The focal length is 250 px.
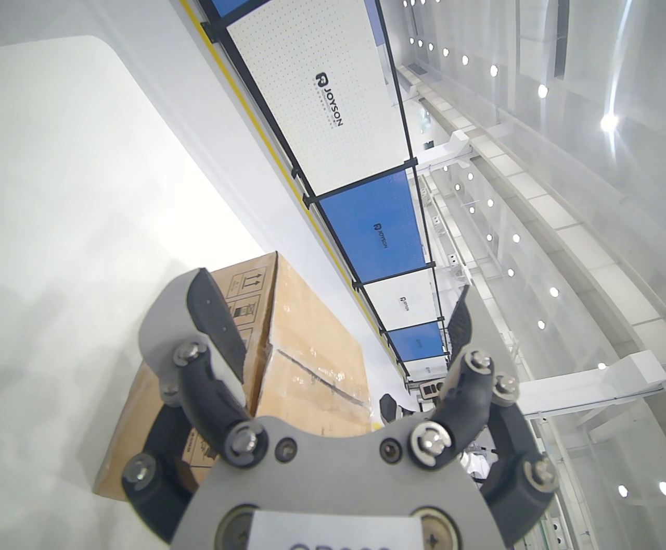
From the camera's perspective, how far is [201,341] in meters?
0.080

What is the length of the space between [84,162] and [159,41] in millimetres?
1539

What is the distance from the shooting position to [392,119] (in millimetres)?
2022

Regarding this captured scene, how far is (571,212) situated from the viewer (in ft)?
15.948

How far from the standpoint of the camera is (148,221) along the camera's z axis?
318 mm

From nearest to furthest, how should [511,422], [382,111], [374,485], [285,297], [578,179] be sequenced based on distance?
[374,485] → [511,422] → [285,297] → [382,111] → [578,179]

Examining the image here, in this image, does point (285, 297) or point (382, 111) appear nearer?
point (285, 297)

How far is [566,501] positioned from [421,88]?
11312 millimetres

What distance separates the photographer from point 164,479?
64 millimetres

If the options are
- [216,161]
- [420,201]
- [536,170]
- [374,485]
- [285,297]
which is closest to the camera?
[374,485]

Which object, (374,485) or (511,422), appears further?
(511,422)

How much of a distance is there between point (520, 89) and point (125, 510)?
303.50 inches

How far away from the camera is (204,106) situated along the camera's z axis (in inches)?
55.71

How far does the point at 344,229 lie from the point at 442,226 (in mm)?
5259

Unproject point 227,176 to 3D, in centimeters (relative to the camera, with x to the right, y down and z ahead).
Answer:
(-66.6, -58.8, 146.0)

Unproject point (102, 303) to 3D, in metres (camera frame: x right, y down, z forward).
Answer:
(-0.248, 0.030, 0.248)

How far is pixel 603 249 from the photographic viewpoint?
430.5 cm

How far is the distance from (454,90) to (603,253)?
6121mm

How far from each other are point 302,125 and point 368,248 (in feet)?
4.966

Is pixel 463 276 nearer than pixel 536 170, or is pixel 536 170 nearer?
pixel 536 170

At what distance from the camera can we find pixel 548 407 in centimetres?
401.4

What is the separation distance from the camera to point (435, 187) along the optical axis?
25.303 feet

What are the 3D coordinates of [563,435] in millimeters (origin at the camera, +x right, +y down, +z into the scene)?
(5014, 3576, 5103)
